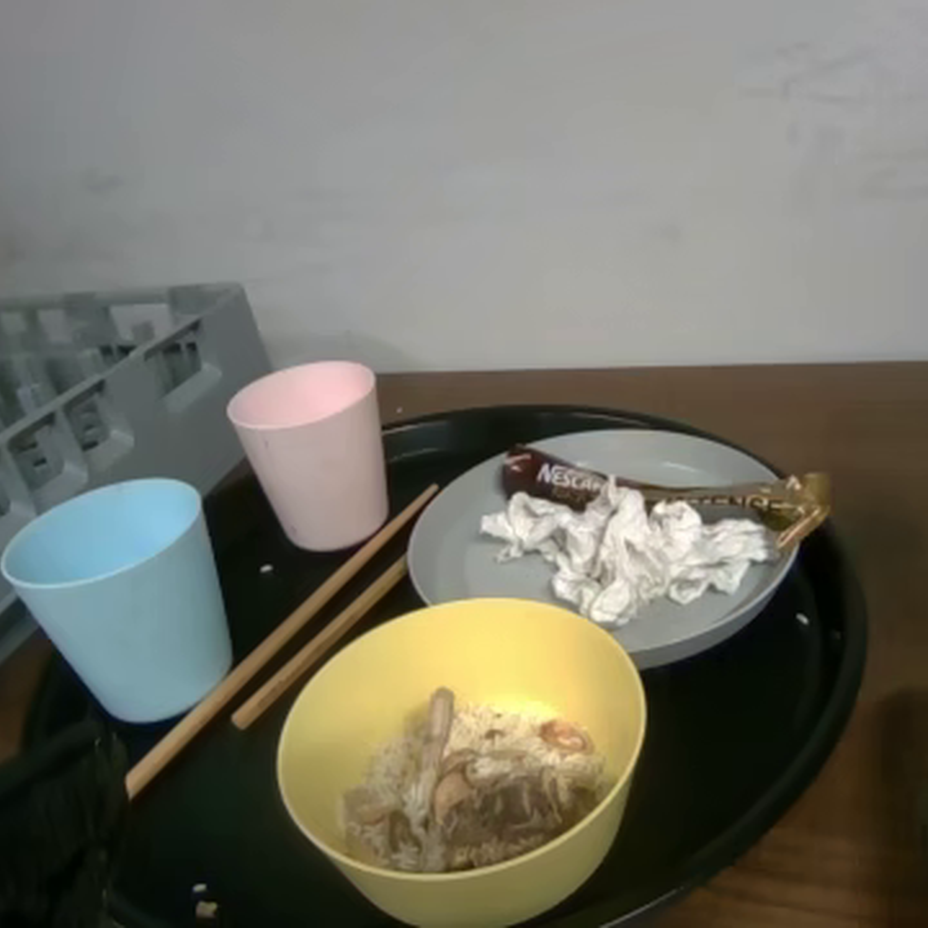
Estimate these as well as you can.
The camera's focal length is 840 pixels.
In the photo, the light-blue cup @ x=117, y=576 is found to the left of the gripper.
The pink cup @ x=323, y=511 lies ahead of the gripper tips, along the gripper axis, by 31.3 centimeters.
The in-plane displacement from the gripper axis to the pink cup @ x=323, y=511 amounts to 10.4 centimeters to the left and 13.3 centimeters down.
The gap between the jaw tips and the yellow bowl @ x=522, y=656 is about 23.1 centimeters.
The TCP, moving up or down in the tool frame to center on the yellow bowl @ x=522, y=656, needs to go 13.1 centimeters down.
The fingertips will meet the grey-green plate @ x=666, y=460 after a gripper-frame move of 7.9 centimeters to the right, 12.1 centimeters down and 35.3 centimeters forward.
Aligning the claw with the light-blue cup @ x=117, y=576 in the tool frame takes 14.9 centimeters to the left and 9.4 centimeters down.
